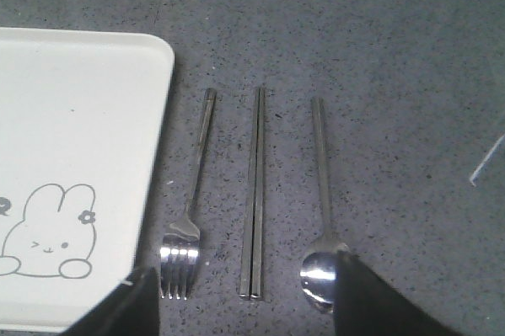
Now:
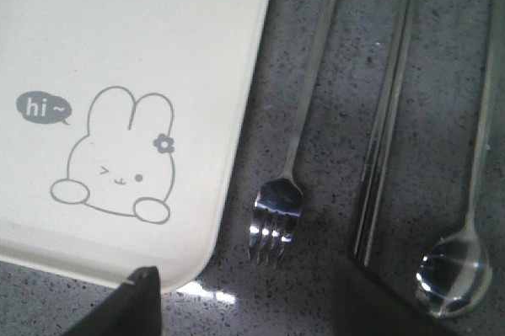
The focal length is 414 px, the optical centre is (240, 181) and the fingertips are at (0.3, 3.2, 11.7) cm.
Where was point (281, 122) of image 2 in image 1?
[181, 191]
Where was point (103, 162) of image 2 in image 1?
[34, 238]
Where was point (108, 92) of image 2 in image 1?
[42, 188]
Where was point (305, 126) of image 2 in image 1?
[197, 188]
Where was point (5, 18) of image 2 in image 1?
out of view
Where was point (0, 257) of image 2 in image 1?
out of view
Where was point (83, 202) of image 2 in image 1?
[14, 272]
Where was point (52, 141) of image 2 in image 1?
out of view
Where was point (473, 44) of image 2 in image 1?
[306, 129]
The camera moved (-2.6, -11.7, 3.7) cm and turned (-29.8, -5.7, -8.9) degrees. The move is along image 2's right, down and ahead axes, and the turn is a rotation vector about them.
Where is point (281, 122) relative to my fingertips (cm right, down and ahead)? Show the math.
Same point in image 1: (181, 191)
Lens distortion: small
Without the rotation = (181, 191) rotated by (29.8, 5.7, 8.9) degrees = (236, -49)
Shift in y = -49 - 122 = -171 px
Pixels from centre = -49 - 181 = -230 px
Depth = (focal length * move down - pixels from centre * move ahead) / shift = (414 * (-11.7) - (-230) * 3.7) / (-171) = (-4843.8 - (-851)) / (-171) = -3992.8 / (-171) = 23.3 cm
Right of the camera = (x - centre x) * depth / focal length = (281 - 240) * 23.3 / 414 = 2.3 cm
Down from the camera = (y - centre y) * depth / focal length = (122 - 181) * 23.3 / 414 = -3.3 cm
Offset = (right, down, depth) - fingertips = (2.3, -3.3, 23.3) - (0.3, 3.2, 11.7) = (2.0, -6.5, 11.6) cm
Between the fingers? no
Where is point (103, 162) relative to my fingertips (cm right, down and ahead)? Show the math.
Same point in image 1: (34, 238)
Lens distortion: small
Without the rotation = (34, 238) rotated by (29.8, 5.7, 8.9) degrees = (79, -15)
Shift in y = -15 - 162 = -177 px
Pixels from centre = -15 - 181 = -196 px
Depth = (focal length * move down - pixels from centre * move ahead) / shift = (414 * (-11.7) - (-196) * 3.7) / (-177) = (-4843.8 - (-725.2)) / (-177) = -4118.6 / (-177) = 23.3 cm
Right of the camera = (x - centre x) * depth / focal length = (103 - 240) * 23.3 / 414 = -7.7 cm
Down from the camera = (y - centre y) * depth / focal length = (162 - 181) * 23.3 / 414 = -1.1 cm
Offset = (right, down, depth) - fingertips = (-7.7, -1.1, 23.3) - (0.3, 3.2, 11.7) = (-8.0, -4.3, 11.6) cm
Between the fingers? no
